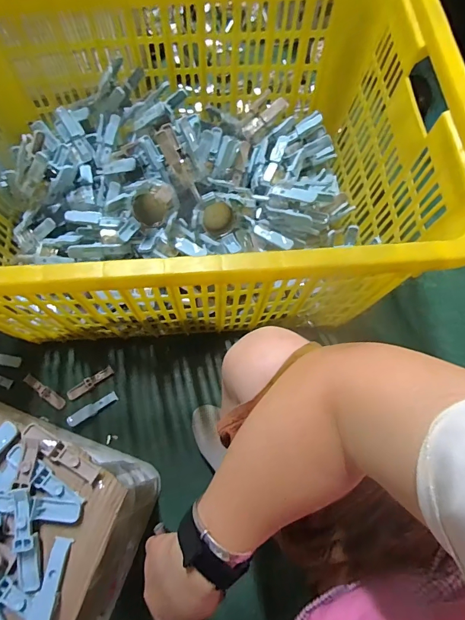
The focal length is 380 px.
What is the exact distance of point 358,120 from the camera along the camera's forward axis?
809 millimetres

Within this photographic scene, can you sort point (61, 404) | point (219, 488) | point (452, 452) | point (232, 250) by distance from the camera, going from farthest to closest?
1. point (61, 404)
2. point (232, 250)
3. point (219, 488)
4. point (452, 452)

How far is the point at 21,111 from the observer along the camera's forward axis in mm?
800

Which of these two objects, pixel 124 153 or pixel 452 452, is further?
pixel 124 153

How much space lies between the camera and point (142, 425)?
736mm

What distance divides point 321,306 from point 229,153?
0.344 meters

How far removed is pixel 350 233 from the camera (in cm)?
75.7

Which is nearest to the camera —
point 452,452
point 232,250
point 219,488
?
point 452,452

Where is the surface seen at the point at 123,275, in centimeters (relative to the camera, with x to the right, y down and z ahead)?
(-11.9, -3.5, 40.3)

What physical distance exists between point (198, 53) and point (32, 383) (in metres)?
0.747

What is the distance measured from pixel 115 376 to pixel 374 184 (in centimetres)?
63.9

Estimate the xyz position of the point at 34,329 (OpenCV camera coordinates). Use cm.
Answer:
(-35.8, 3.7, 66.1)

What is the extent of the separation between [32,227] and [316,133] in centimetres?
65.4

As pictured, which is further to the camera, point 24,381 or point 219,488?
point 24,381

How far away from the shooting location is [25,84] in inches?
30.87

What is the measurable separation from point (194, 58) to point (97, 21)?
193mm

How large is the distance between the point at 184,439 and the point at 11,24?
84.0 cm

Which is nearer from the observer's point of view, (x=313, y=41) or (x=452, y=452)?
(x=452, y=452)

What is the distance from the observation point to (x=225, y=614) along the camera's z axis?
2.051ft

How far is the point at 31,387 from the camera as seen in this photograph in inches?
29.10

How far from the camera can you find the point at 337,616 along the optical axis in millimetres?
315

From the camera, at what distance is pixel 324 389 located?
0.842 ft

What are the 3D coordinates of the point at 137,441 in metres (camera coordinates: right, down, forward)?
(-0.190, 0.263, 0.728)
